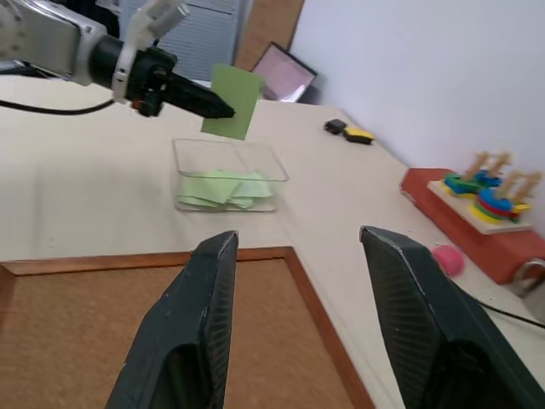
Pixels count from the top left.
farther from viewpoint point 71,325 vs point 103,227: Point 103,227
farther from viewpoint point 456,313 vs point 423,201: Point 423,201
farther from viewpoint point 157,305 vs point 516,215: Point 516,215
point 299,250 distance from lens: 0.428 m
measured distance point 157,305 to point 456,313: 0.058 m
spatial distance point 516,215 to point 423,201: 0.138 m
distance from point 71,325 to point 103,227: 0.132 m
